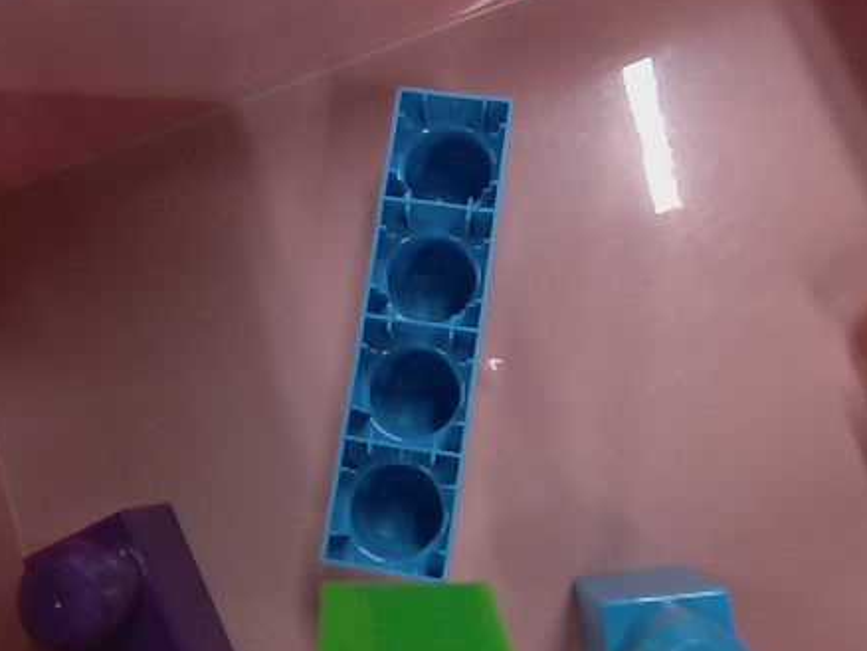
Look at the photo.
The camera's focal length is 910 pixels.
**Question:** Judging by the image, how wide do you think the long blue block located at 402,446 is? Reply in plain English.
**Answer:** A gripper closing on the long blue block located at 402,446 needs an opening of about 0.032 m.

**Question:** how big is the long blue block located at 402,446 lengthwise
Reply in plain English.
**Answer:** The estimate for the length of the long blue block located at 402,446 is 0.129 m.

**Question:** Calculate the distance from the long blue block located at 402,446 to the purple block located at 115,598. Reply in plain English.
**Answer:** A straight line from the long blue block located at 402,446 to the purple block located at 115,598 would be 0.081 m long.

